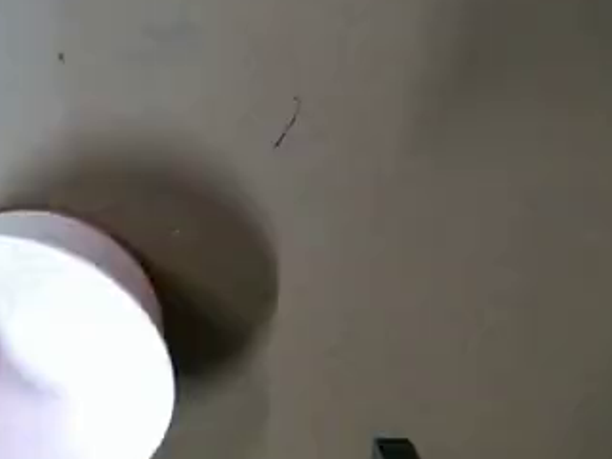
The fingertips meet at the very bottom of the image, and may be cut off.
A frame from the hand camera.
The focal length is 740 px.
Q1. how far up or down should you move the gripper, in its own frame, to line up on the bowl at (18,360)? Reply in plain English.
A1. In the gripper's frame, the vertical correction needed to align with the bowl at (18,360) is 4.0 centimeters down.

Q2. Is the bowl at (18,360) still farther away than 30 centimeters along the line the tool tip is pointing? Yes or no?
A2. No

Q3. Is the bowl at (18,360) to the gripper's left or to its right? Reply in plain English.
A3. Compared with the jaws, the bowl at (18,360) is off to the left.

